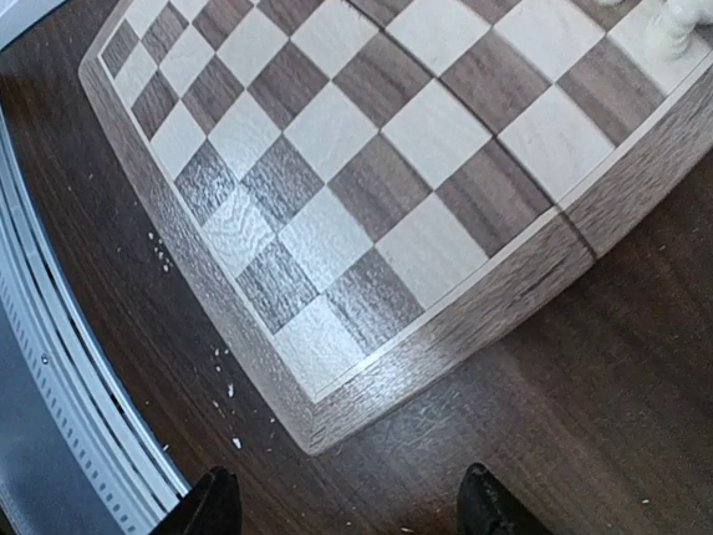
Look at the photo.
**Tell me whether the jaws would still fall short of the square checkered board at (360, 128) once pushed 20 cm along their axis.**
Nope.

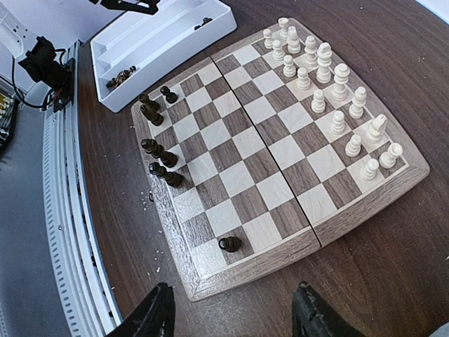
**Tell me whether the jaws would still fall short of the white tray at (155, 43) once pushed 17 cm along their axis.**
Yep.

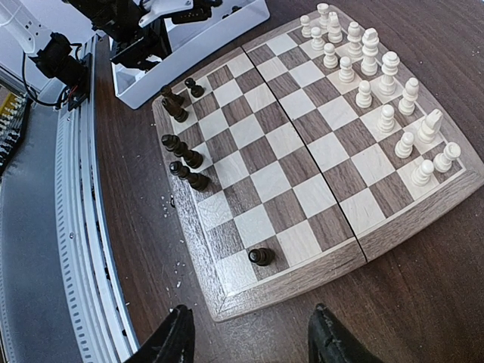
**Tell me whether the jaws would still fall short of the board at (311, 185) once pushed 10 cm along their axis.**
Yep.

